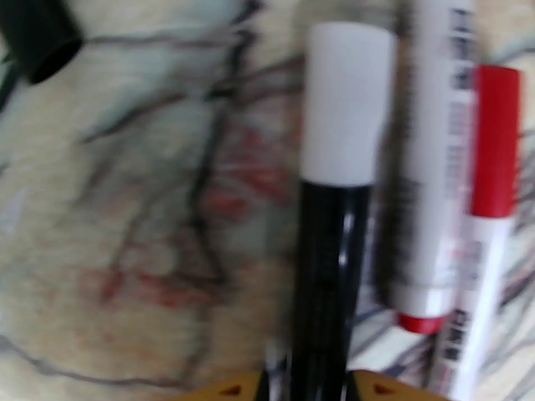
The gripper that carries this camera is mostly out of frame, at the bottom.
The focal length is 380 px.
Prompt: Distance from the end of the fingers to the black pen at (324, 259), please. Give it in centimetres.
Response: 3.8

